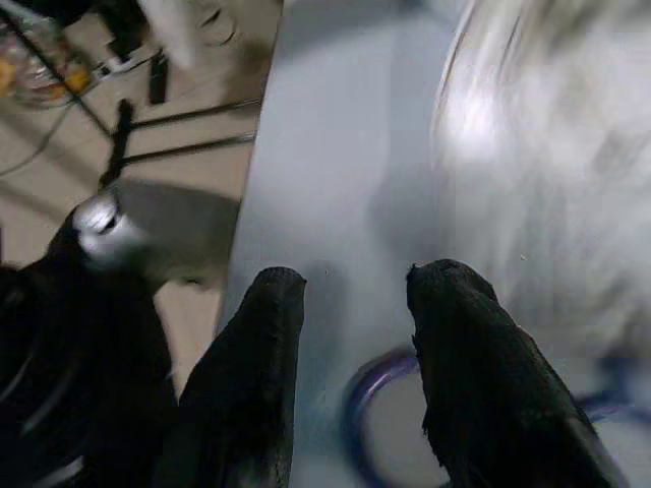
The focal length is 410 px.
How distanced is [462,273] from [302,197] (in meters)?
0.119

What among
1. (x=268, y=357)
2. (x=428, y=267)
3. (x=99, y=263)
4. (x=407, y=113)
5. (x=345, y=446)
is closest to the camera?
(x=268, y=357)

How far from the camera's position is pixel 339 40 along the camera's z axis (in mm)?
254

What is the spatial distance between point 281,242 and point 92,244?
0.236 m

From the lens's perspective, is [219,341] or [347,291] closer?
[219,341]

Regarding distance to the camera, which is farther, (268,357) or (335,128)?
(335,128)

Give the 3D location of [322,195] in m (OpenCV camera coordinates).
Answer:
(-0.001, -0.020, 0.196)

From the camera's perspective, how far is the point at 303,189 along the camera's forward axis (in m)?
0.200

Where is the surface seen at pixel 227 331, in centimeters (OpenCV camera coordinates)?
(-1.7, 1.7, 7.2)

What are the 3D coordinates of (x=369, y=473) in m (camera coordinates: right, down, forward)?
(0.014, 0.075, 0.129)

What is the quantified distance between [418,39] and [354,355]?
18.7 cm

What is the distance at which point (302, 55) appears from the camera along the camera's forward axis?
25.4cm

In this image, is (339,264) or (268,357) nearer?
(268,357)

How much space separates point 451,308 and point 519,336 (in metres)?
0.013

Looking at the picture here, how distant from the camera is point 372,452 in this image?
13.2 cm

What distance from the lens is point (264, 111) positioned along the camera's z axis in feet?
0.771

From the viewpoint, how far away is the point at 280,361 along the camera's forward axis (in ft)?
0.211

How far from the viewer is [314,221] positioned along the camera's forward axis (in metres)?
0.189

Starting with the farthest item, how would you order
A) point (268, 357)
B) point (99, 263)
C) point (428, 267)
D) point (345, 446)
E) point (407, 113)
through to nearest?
point (99, 263), point (407, 113), point (345, 446), point (428, 267), point (268, 357)

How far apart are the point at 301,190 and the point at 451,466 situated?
0.147 meters

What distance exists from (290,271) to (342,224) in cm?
9.1

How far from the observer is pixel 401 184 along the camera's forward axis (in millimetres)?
190

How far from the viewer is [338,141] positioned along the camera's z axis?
0.212m
